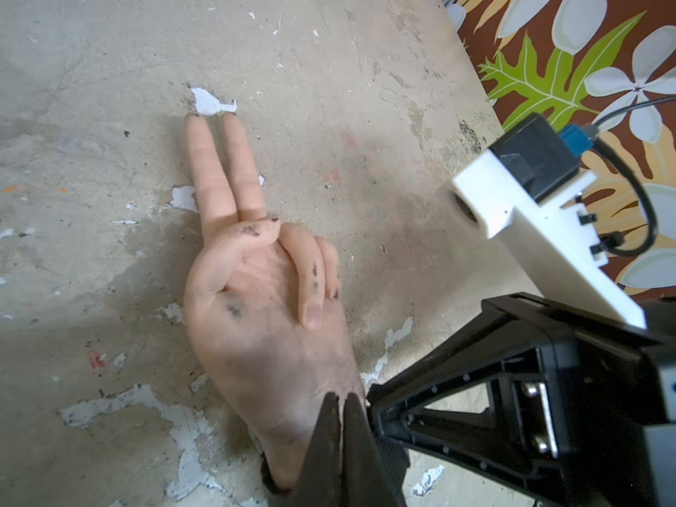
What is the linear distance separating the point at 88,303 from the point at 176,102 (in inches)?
4.98

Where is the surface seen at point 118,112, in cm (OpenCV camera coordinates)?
(-12.6, -7.6, 16.5)

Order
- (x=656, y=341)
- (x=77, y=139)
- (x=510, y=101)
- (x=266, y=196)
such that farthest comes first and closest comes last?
(x=510, y=101) > (x=266, y=196) > (x=77, y=139) > (x=656, y=341)

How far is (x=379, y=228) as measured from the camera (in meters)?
0.258

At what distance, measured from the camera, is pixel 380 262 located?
0.807 feet

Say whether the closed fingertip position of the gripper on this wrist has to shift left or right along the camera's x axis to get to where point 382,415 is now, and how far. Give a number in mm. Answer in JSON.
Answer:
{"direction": "right", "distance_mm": 19}

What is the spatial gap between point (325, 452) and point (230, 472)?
10.6 cm

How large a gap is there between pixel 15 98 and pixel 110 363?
13.0cm

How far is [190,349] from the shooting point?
150mm

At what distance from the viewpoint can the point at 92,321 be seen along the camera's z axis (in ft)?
0.434

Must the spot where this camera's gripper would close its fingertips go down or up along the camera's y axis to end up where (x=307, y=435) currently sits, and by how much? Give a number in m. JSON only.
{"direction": "down", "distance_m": 0.028}

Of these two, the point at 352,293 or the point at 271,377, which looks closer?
the point at 271,377

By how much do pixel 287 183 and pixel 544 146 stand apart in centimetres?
16.0

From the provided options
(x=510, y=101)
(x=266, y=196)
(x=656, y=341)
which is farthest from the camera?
(x=510, y=101)

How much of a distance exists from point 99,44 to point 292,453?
23.8 centimetres

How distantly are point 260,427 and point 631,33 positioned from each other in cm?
71.4

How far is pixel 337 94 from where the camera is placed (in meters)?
0.285

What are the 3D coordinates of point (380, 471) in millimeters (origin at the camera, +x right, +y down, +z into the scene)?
(10, 46, 65)

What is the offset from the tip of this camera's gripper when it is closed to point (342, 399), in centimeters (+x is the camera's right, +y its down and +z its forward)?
(0.0, 1.9, 4.6)

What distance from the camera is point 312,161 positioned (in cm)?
23.7

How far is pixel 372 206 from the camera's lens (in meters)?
0.262

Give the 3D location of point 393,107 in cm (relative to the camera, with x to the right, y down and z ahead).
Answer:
(6.6, -16.3, 33.6)

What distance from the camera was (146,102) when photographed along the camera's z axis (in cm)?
17.6

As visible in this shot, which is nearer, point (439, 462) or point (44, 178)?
point (44, 178)

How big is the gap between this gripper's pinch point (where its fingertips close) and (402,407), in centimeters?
5.0

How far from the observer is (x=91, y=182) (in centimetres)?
14.8

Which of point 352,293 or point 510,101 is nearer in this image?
point 352,293
